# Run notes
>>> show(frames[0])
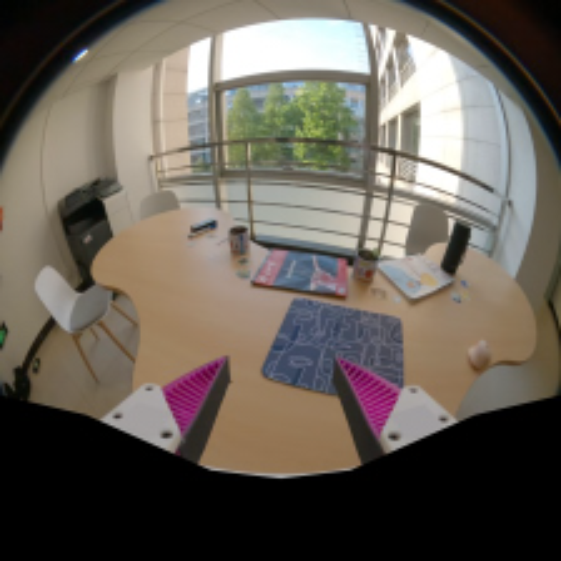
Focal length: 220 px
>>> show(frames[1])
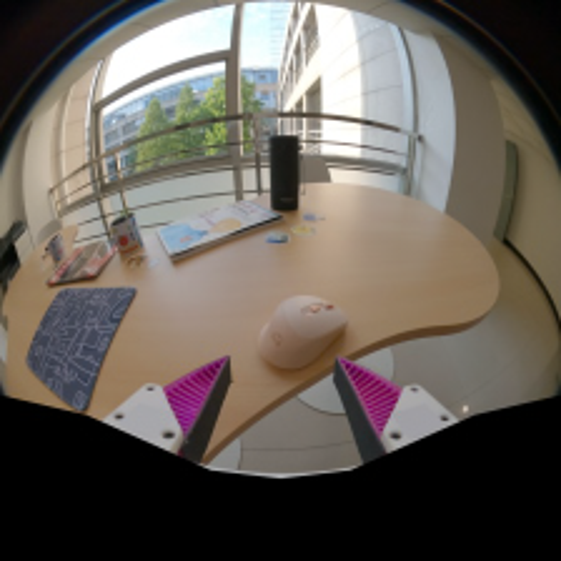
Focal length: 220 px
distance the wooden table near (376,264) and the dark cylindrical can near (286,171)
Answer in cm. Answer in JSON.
{"answer_cm": 33.8}
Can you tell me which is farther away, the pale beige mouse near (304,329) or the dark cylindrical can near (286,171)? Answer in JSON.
{"answer": "dark cylindrical can"}
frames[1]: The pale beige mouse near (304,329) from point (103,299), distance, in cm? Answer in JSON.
{"answer_cm": 36.7}
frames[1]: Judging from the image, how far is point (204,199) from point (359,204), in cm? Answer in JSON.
{"answer_cm": 149.6}
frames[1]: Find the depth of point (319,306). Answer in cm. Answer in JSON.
{"answer_cm": 24.9}
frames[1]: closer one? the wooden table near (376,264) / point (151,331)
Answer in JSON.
{"answer": "point (151,331)"}
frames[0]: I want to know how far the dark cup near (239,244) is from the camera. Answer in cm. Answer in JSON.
{"answer_cm": 78.4}
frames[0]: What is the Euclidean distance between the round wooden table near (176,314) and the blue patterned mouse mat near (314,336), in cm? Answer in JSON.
{"answer_cm": 37.7}
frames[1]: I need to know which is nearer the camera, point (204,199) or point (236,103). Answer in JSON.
{"answer": "point (236,103)"}
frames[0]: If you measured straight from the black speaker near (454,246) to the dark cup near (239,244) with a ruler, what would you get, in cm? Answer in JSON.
{"answer_cm": 84.5}
